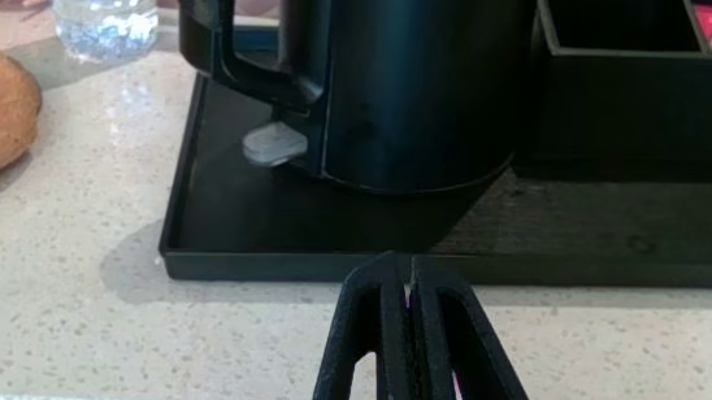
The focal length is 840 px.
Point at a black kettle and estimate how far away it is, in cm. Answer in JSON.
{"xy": [391, 83], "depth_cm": 40.6}
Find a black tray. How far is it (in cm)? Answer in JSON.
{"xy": [606, 224], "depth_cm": 43.6}
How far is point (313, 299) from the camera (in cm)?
38.8
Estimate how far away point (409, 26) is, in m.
0.388
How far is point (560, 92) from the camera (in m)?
0.454
